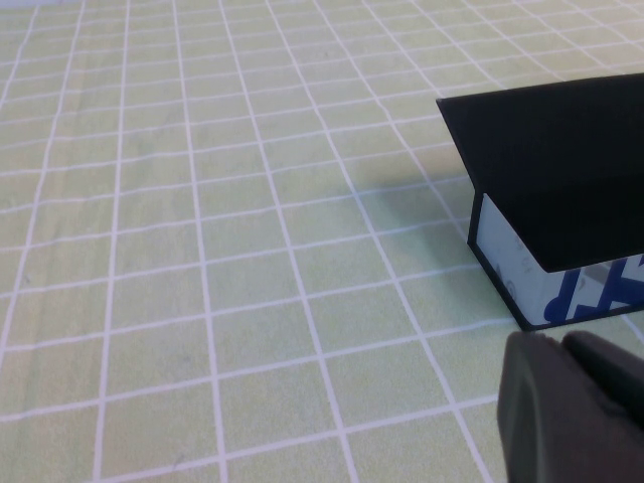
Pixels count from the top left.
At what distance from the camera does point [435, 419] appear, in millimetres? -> 248 millimetres
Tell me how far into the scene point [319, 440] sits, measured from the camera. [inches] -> 10 inches
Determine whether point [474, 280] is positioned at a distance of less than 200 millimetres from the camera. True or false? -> false
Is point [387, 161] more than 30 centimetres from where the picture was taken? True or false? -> true
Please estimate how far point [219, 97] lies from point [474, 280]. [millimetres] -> 270 millimetres
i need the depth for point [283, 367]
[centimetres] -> 27 centimetres
